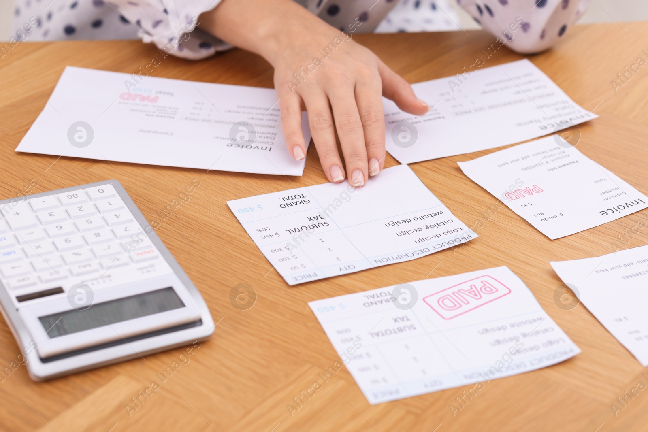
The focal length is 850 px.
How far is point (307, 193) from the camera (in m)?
0.634
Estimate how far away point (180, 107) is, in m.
0.718
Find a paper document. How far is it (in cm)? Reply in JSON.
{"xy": [163, 123], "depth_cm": 69.5}
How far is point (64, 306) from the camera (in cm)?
50.3
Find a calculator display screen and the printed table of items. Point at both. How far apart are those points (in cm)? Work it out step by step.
Calculator display screen: at (111, 311), depth ≈ 50.6 cm
Printed table of items: at (440, 333), depth ≈ 51.9 cm
Offset in the image plane ≈ 19.8 cm
Depth offset = 51.9 − 50.6 = 1.3 cm
Straight-line distance = √(offset in the image plane² + depth offset²) = √(19.8² + 1.3²) = 19.8 cm
